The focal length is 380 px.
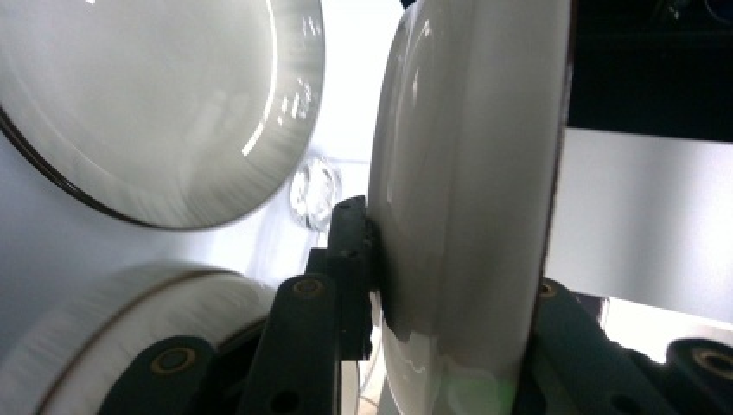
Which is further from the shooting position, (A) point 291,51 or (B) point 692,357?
(A) point 291,51

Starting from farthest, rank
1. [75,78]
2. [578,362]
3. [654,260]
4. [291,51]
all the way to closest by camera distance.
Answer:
1. [654,260]
2. [291,51]
3. [75,78]
4. [578,362]

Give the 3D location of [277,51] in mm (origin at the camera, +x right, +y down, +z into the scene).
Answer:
(-57, -100, 242)

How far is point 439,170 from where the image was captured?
61mm

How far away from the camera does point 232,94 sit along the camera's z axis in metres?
0.226

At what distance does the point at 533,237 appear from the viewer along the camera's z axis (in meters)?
0.056

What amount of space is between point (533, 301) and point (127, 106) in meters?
0.189

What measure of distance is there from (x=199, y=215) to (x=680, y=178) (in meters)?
1.343

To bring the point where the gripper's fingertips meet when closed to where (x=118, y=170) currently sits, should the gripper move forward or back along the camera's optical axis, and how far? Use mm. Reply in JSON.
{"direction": "forward", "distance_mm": 61}

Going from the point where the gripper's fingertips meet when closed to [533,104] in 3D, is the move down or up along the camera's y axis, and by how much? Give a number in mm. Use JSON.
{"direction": "up", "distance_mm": 21}

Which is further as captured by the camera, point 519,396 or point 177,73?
point 177,73

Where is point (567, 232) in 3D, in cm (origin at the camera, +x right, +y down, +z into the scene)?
(74.4, 9.5, 137.7)

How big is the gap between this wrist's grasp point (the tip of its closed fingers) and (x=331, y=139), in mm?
256

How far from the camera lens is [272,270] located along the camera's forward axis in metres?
0.305

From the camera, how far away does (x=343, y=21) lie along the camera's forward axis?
342 mm

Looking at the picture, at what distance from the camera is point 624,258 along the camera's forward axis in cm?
139.8

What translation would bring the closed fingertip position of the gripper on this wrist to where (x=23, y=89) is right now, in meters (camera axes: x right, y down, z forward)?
(-0.136, -0.050, 0.026)

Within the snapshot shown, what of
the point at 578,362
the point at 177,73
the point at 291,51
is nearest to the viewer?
the point at 578,362

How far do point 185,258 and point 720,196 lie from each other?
145.5 cm

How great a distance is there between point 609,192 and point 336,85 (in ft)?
3.894

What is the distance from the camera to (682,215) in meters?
1.193

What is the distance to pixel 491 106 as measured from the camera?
0.054 metres

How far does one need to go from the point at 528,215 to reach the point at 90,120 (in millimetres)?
181

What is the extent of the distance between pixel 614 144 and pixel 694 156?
191 mm

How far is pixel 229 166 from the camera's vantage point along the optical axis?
0.228 meters

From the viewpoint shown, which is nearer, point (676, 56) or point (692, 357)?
point (692, 357)

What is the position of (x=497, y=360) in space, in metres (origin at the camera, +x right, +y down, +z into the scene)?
(0.022, 0.025, 0.061)
